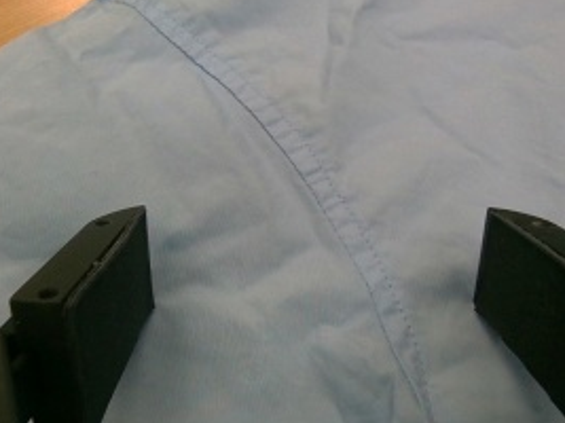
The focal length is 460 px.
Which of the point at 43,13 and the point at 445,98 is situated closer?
the point at 445,98

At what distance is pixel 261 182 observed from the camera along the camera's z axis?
0.119 m

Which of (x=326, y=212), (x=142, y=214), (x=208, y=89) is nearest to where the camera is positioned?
(x=142, y=214)

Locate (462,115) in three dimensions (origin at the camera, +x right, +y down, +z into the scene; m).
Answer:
(0.050, -0.027, 0.129)

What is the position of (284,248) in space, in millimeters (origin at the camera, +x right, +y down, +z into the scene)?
(0, 9, 110)

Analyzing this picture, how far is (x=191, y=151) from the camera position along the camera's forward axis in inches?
4.87

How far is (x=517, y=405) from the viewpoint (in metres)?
0.092

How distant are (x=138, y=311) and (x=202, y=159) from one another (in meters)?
0.048

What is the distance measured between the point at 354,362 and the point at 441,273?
29 mm

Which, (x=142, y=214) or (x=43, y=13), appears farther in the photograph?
(x=43, y=13)

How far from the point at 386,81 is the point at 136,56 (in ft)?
0.250

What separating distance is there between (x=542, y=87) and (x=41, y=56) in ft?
0.481

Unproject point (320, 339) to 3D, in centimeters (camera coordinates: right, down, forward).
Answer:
(0.8, 2.8, 9.9)

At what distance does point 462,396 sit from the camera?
0.305 ft

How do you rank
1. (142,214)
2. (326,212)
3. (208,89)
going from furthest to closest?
(208,89)
(326,212)
(142,214)

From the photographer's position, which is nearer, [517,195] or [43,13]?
[517,195]

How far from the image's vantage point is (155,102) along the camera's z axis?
0.133 meters

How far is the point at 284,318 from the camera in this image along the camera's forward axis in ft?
0.333

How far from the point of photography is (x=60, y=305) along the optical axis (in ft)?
0.199

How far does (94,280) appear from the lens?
6.8cm

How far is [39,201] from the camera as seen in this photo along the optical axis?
0.117 meters

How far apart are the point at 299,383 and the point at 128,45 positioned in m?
0.110
